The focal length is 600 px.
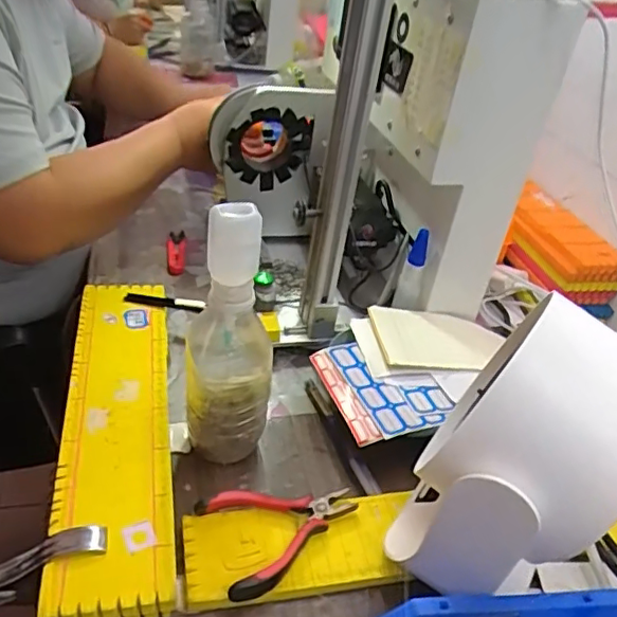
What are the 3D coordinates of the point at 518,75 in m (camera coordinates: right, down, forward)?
(0.165, -0.184, 0.471)

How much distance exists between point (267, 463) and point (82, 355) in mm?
198

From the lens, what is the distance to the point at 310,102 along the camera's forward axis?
2.243ft

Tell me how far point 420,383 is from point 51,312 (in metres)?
0.473

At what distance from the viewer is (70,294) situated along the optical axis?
73.6 centimetres

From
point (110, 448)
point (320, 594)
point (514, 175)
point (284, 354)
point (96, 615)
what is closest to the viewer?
point (96, 615)

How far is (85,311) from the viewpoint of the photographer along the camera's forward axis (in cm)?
59.7

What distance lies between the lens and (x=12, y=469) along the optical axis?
78.3 centimetres

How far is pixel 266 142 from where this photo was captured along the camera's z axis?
711 mm

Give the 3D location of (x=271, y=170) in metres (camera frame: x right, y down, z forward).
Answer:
(-0.045, -0.167, 0.725)

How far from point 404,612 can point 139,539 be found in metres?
0.183

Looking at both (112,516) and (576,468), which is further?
(112,516)

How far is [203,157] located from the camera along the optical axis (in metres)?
0.718

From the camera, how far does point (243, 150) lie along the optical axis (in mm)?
700

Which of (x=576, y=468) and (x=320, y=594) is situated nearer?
(x=576, y=468)

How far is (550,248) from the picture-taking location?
2.383ft

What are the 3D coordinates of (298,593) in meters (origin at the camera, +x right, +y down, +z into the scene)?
(-0.006, 0.193, 0.404)

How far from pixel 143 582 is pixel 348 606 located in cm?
13.9

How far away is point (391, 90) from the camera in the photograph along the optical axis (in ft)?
1.933

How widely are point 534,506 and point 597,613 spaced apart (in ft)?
0.326

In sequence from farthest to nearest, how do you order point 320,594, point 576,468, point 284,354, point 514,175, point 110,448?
point 284,354, point 514,175, point 110,448, point 320,594, point 576,468

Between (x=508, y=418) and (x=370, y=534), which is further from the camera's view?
(x=370, y=534)

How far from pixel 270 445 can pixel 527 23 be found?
15.48 inches
